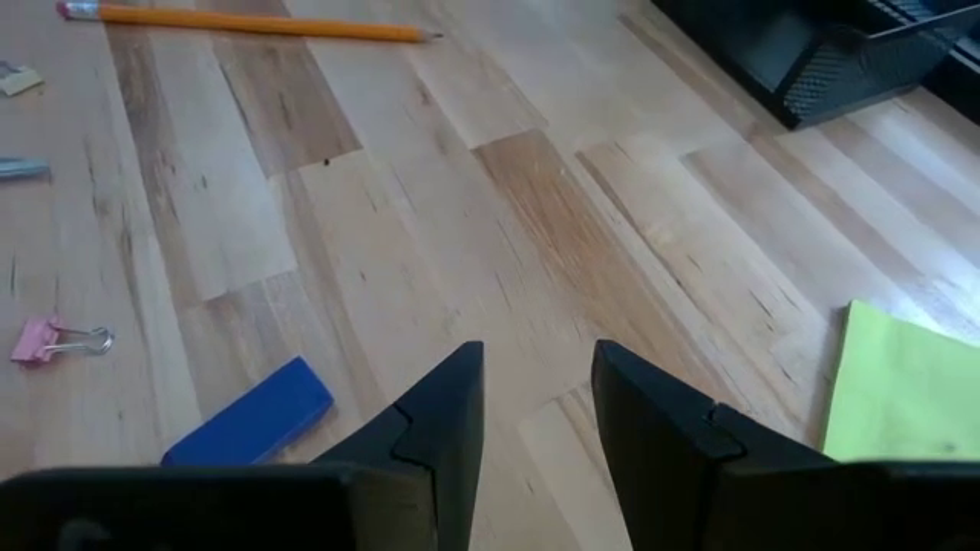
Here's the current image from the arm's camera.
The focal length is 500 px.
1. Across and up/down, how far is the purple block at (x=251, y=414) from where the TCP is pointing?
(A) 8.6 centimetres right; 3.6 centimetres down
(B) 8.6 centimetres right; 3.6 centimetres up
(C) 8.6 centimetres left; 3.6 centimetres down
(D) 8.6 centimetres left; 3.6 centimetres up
C
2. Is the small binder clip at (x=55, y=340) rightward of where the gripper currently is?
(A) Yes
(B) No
B
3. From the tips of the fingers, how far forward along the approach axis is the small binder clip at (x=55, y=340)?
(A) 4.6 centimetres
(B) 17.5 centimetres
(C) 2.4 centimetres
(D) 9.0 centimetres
A
